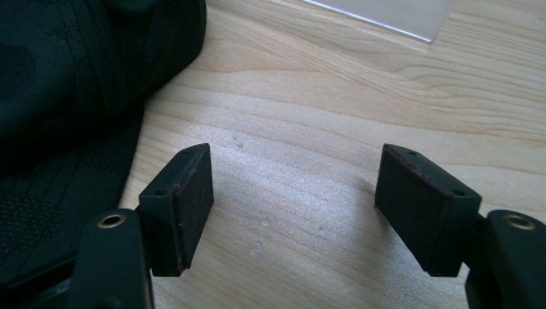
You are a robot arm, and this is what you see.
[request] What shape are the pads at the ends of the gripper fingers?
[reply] They are blocky, with flat faces and angular edges.
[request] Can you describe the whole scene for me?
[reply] Two dark gripper fingers reach in from the lower left and lower right over a pale surface with visible grain lines. Dark fabric lies along the left side, and part of a flat, pale, smooth-looking item shows at the top edge.
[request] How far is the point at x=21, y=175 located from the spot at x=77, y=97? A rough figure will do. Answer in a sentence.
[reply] Going straight from the point at x=21, y=175 to the spot at x=77, y=97 covers 5 centimeters.
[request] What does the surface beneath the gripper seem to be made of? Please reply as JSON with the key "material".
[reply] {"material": "wood or a wood-look laminate"}
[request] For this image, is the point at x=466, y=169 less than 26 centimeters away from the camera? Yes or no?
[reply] yes
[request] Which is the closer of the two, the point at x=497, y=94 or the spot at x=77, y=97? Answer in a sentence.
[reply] When the point at x=497, y=94 and the spot at x=77, y=97 are compared by distance to the camera, the closer is the spot at x=77, y=97.
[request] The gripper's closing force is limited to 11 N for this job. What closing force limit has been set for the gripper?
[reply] The closing force limit is 11 N.
